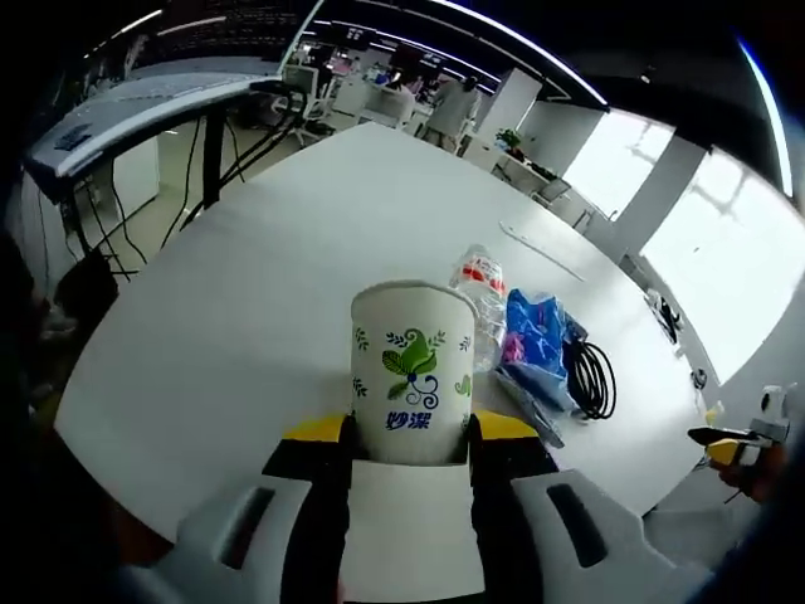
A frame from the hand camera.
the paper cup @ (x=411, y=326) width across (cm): 5.2
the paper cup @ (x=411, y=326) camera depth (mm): 109
